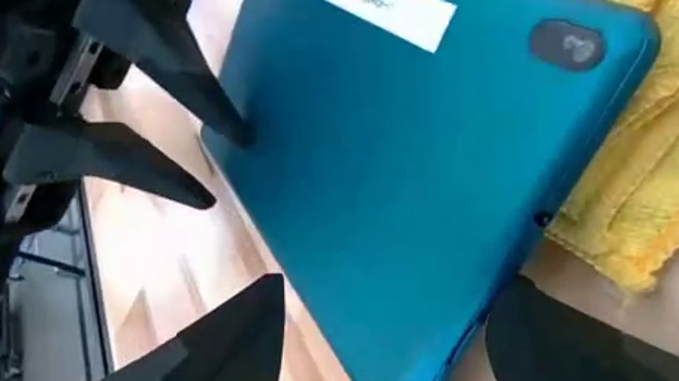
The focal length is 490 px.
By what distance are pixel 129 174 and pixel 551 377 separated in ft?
0.56

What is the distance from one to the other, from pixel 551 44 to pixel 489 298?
0.05m

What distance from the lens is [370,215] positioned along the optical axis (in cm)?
12.1

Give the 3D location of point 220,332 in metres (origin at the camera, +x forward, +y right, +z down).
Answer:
(0.073, -0.018, 0.022)

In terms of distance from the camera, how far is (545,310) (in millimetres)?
83

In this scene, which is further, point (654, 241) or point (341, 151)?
point (341, 151)

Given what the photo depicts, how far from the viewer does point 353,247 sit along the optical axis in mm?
124

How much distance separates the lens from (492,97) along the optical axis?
9.5 cm

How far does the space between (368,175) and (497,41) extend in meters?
0.04

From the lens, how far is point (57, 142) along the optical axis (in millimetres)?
193

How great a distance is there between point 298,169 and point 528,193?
7.9 cm

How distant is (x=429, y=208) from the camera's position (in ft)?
0.34

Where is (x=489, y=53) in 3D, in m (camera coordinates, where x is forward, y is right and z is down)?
(0.097, 0.030, -0.027)

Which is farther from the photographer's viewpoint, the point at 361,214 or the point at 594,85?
the point at 361,214

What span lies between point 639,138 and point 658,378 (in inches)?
2.07

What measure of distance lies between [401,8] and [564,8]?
43 millimetres

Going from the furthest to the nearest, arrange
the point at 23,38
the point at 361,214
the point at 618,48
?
the point at 23,38
the point at 361,214
the point at 618,48

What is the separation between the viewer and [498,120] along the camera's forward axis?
0.308 ft

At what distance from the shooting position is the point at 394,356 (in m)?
0.11

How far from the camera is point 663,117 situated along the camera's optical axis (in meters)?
0.09

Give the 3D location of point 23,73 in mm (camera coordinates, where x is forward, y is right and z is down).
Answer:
(190, -123, -45)

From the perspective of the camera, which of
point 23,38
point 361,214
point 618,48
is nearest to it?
point 618,48

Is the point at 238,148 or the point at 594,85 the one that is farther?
the point at 238,148
